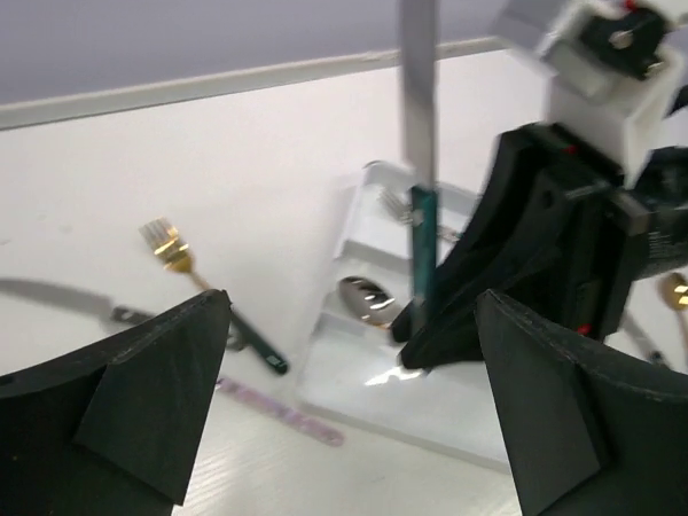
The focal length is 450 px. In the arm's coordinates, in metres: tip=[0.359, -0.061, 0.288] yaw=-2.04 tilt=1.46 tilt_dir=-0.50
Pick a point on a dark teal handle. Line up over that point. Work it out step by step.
Dark teal handle: pixel (264, 349)
Where the gripper would land: (299, 440)
Error right in the picture ≈ -0.037 m
Error up in the picture ≈ 0.072 m
Picture right, in the arm's axes = (cos(yaw), sin(yaw)) = (cos(-2.04), sin(-2.04)) = (-0.452, -0.892)
Picture up, in the arm's axes = (-sin(yaw), cos(yaw)) = (0.892, -0.452)
Move = error right · picture right + error up · picture up = -0.037 · (-0.452, -0.892) + 0.072 · (0.892, -0.452) = (0.081, 0.000) m
Target = tip + move = (0.359, -0.061) + (0.081, 0.000) = (0.440, -0.061) m
Length of the move = √(0.081² + 0.000²) = 0.081 m
Lined up before moving (within 0.02 m)? 0.081 ≥ 0.02, so no
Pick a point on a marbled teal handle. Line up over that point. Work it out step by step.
Marbled teal handle: pixel (424, 241)
Where the gripper would land: (299, 440)
Error right in the picture ≈ 0.039 m
Error up in the picture ≈ 0.047 m
Picture right, in the arm's axes = (cos(yaw), sin(yaw)) = (cos(-2.04), sin(-2.04)) = (-0.452, -0.892)
Picture up, in the arm's axes = (-sin(yaw), cos(yaw)) = (0.892, -0.452)
Move = error right · picture right + error up · picture up = 0.039 · (-0.452, -0.892) + 0.047 · (0.892, -0.452) = (0.024, -0.056) m
Target = tip + move = (0.359, -0.061) + (0.024, -0.056) = (0.383, -0.117) m
Length of the move = √(0.024² + (-0.056)²) = 0.061 m
Lined up before moving (within 0.02 m)? 0.061 ≥ 0.02, so no
